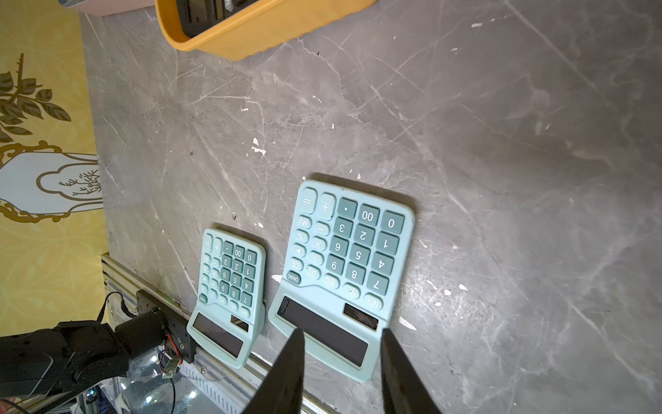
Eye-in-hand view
Question: For the spot at x=434, y=259 and the spot at x=144, y=301, which is farther from the camera?
Answer: the spot at x=144, y=301

Question: For the spot at x=340, y=92 and the spot at x=281, y=345, which is farther from the camera?
Answer: the spot at x=281, y=345

Question: For the spot at x=97, y=88 and the spot at x=357, y=143, which is farther from the camera?
Answer: the spot at x=97, y=88

Question: What is the depth value of the spot at x=371, y=295 in meters?
Answer: 0.205m

Question: The spot at x=97, y=88 and the spot at x=357, y=143: distance in meters?
Answer: 0.617m

Question: I want to know how far the spot at x=281, y=345 is from the spot at x=434, y=259. Measure in meters.
Answer: 0.228m

